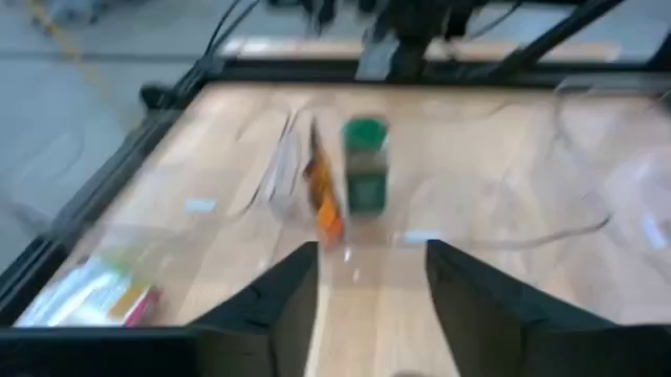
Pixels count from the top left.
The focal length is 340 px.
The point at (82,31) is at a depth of 120.5 in.
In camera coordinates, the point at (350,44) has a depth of 25.7 in.
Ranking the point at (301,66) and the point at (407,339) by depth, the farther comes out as the point at (301,66).
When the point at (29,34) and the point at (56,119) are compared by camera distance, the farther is the point at (29,34).
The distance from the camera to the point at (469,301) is 3.0 in.
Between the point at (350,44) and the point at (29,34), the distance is 153.3 in.
